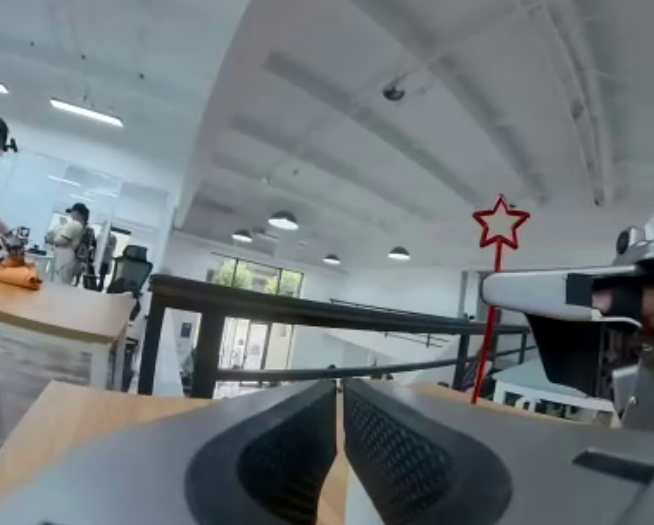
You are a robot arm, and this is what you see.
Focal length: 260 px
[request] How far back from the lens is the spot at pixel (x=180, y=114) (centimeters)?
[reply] Roughly 386.6 centimeters from the viewpoint.
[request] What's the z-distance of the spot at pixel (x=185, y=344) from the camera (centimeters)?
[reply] The spot at pixel (x=185, y=344) sits about 704.4 centimeters away.
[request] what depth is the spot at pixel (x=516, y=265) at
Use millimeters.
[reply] It's about 4841 millimeters away.
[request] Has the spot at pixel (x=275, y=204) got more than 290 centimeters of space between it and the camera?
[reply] yes
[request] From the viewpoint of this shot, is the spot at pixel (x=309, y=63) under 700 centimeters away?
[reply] yes
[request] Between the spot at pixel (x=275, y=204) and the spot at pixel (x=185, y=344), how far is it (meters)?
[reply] I'd say 4.820 meters.
